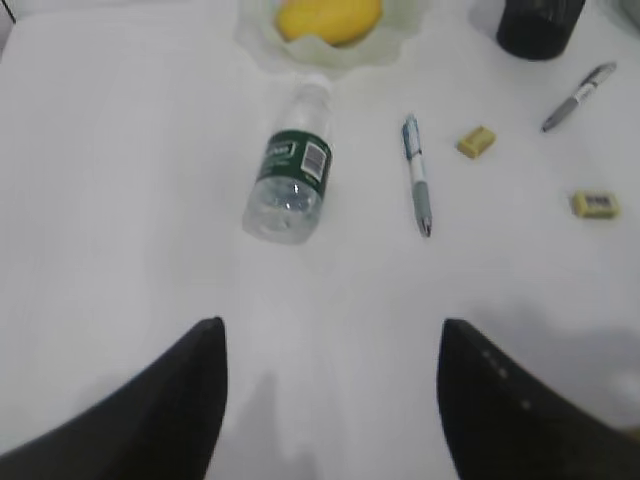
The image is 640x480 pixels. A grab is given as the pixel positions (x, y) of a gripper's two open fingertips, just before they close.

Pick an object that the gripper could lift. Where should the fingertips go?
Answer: [[253, 157], [347, 168]]

